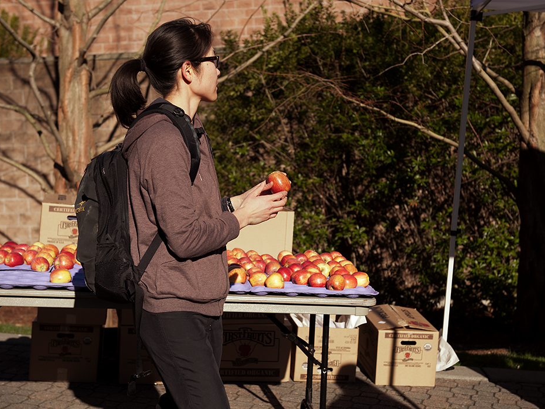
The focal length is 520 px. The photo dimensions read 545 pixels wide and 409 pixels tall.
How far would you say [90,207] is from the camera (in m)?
2.04

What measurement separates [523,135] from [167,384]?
4.58 meters

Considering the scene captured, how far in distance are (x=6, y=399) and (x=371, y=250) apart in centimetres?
438

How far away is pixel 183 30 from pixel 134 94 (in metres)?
0.35

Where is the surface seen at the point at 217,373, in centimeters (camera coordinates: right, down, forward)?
(-20, 62, 190)

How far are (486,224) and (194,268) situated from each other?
5263 millimetres

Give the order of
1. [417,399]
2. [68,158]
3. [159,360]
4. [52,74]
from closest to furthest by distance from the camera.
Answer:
[159,360], [417,399], [68,158], [52,74]

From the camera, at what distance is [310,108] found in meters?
6.23

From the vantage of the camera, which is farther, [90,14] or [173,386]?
[90,14]

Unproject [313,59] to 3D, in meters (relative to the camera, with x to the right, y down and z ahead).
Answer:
(0.52, -1.81, 6.46)

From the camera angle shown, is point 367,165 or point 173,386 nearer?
point 173,386

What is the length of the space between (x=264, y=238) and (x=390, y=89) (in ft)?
9.00

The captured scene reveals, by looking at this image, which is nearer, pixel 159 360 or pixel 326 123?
pixel 159 360

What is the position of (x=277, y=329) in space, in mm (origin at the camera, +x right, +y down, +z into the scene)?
(42, 997, 4129)

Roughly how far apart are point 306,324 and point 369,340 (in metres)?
0.56

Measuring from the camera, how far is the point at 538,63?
16.8 ft

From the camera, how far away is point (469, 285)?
613 cm

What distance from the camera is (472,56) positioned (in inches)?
178

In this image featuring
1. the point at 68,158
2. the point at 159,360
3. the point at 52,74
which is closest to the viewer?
the point at 159,360

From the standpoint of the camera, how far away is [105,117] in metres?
7.12

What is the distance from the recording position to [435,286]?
21.2 feet

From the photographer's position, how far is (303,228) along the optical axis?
20.2ft

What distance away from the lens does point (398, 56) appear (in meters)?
6.06
